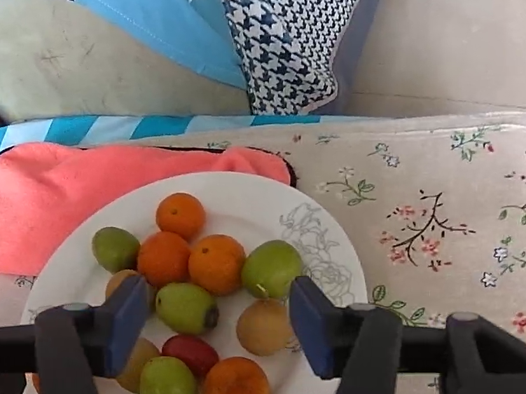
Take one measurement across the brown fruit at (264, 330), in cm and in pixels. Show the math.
Real size ≈ 2.8 cm
Opposite edges: (255, 300), (271, 354)
Apparent size = √((271 - 255)² + (354 - 300)²) = 56 px
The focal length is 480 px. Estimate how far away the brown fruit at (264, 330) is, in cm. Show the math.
Distance from the camera = focal length · real size / apparent size = 480 · 2.8 / 56 = 24.0 cm
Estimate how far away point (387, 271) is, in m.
0.249
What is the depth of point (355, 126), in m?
0.336
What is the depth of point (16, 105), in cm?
51.8
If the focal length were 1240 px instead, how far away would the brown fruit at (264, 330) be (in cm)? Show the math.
Distance from the camera = focal length · real size / apparent size = 1240 · 2.8 / 56 = 62.0 cm
